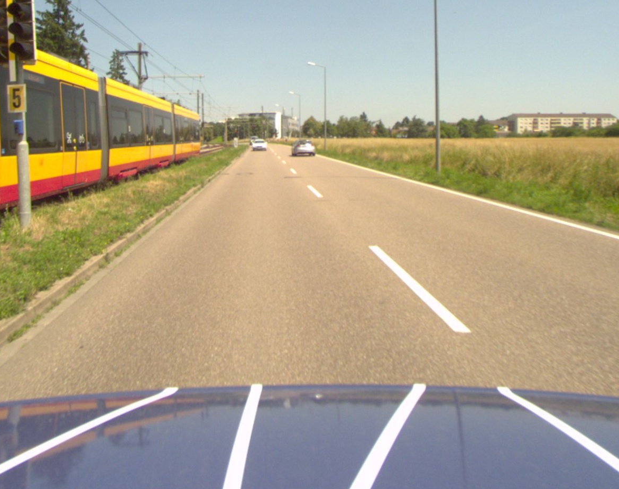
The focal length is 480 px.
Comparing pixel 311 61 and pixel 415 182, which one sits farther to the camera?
pixel 311 61

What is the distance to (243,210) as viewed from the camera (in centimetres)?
1138

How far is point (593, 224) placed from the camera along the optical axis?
887 cm

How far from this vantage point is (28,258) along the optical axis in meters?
5.72

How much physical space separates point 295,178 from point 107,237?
1259 cm

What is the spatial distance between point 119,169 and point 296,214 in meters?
6.83

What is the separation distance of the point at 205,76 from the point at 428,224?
39.3 m

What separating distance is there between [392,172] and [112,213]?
46.0 ft

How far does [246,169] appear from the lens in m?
25.4

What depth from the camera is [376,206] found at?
37.5ft

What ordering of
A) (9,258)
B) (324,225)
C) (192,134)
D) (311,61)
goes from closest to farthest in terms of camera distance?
(9,258) < (324,225) < (192,134) < (311,61)

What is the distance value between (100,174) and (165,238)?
5.61m

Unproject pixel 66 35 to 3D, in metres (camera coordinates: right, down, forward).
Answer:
(-32.52, -27.39, 57.06)

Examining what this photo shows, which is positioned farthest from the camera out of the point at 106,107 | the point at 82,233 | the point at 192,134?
the point at 192,134

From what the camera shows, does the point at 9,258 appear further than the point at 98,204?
No

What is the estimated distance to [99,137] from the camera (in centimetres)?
1217

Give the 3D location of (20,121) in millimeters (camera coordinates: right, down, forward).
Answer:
(-4043, -1670, 6119)

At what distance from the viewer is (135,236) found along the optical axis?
307 inches

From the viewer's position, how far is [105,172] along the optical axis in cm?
1315

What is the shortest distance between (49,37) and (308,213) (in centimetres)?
7195

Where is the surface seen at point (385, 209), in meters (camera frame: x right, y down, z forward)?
(1.62, -0.82, 11.09)

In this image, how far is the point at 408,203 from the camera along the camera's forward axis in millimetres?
11979

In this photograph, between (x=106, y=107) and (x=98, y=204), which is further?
(x=106, y=107)
